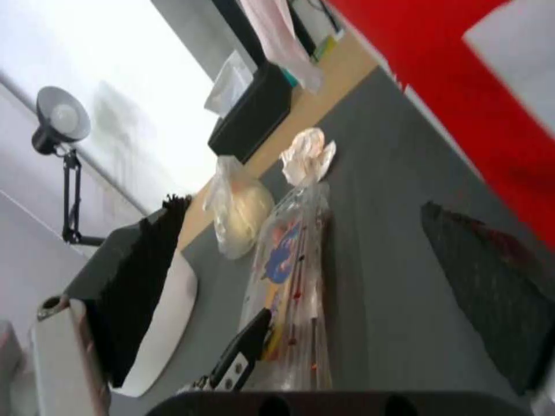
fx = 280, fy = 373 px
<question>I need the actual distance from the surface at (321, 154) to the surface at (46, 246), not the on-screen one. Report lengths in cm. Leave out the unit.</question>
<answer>131.2</answer>
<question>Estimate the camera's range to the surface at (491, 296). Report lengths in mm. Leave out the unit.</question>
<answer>83</answer>
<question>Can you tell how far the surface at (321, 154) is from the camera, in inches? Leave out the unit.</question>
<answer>15.8</answer>
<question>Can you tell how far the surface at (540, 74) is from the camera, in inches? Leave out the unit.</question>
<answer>3.4</answer>
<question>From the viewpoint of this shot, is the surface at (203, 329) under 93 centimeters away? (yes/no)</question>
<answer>Yes.</answer>
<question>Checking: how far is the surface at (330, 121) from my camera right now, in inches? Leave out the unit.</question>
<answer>18.6</answer>
